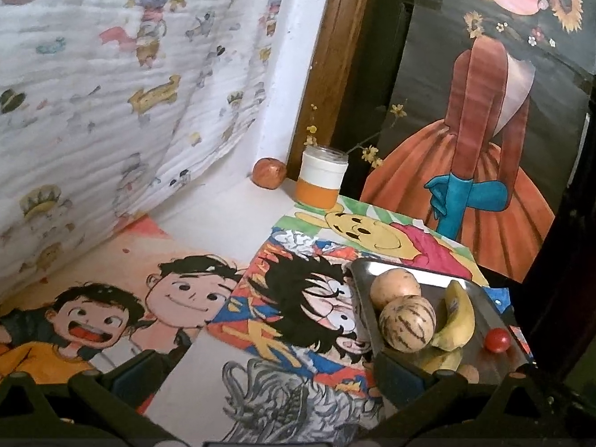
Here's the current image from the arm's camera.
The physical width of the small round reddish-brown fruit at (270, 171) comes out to 6.3 centimeters.
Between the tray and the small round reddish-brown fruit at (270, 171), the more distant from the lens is the small round reddish-brown fruit.
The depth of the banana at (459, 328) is 28.7 centimeters.
